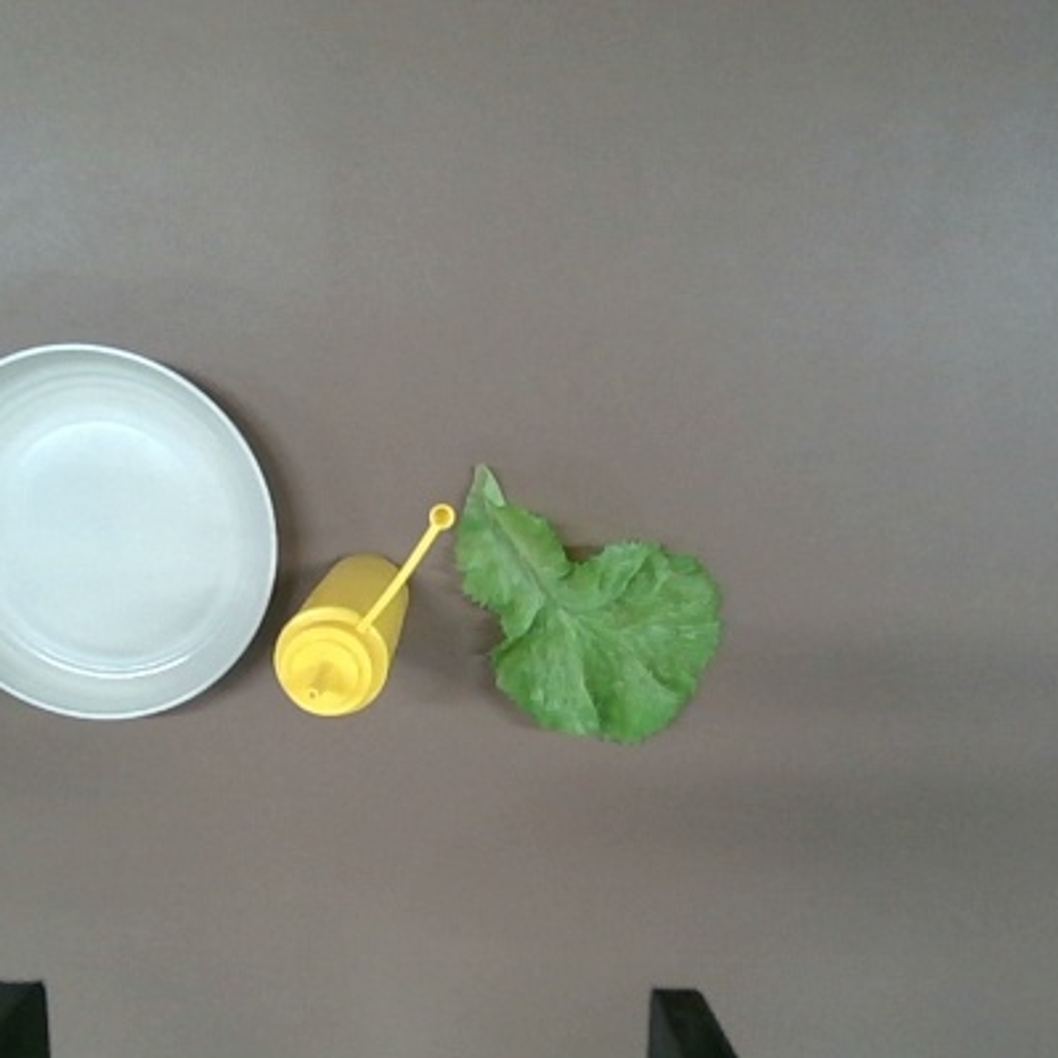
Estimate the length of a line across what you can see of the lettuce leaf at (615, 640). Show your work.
Physical span ≈ 13.8 cm
Opposite edges: (462, 574), (698, 677)
Span in pixels = √((698 - 462)² + (677 - 574)²) = 257 px
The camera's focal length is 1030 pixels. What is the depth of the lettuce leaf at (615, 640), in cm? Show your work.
Depth = focal length · physical span / span in pixels = 1030 · 13.8 / 257 = 55.3 cm
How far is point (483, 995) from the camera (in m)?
0.62
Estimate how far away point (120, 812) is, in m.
0.60
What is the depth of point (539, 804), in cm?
58.7
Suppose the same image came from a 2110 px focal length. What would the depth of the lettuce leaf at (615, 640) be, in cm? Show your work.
Depth = focal length · physical span / span in pixels = 2110 · 13.8 / 257 = 113.3 cm
